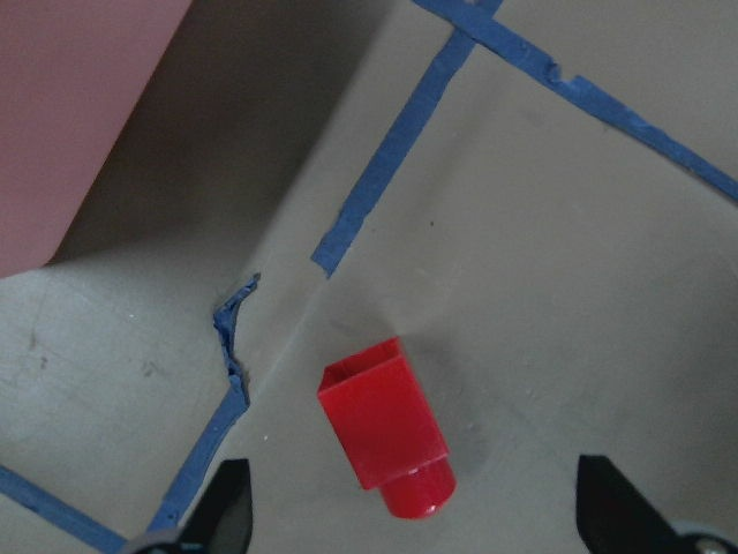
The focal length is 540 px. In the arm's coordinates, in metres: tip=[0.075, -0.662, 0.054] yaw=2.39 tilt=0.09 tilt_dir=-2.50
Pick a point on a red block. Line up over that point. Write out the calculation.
Red block: at (370, 395)
Going straight down, the gripper lands at: (407, 453)
Gap right in the picture ~ -0.011 m
Gap up in the picture ~ 0.019 m
Picture right, in the arm's axes = (cos(yaw), sin(yaw)) = (cos(2.39), sin(2.39)) = (-0.731, 0.683)
Picture up, in the arm's axes = (-sin(yaw), cos(yaw)) = (-0.683, -0.731)
Move = gap right * picture right + gap up * picture up = -0.011 * (-0.731, 0.683) + 0.019 * (-0.683, -0.731) = (-0.005, -0.021) m
New position = tip + move = (0.075, -0.662) + (-0.005, -0.021) = (0.070, -0.683) m
Distance to move = sqrt((-0.005)**2 + (-0.021)**2) = 0.022 m
Lined up to begin with (within 0.02 m)? 0.022 >= 0.02, so no
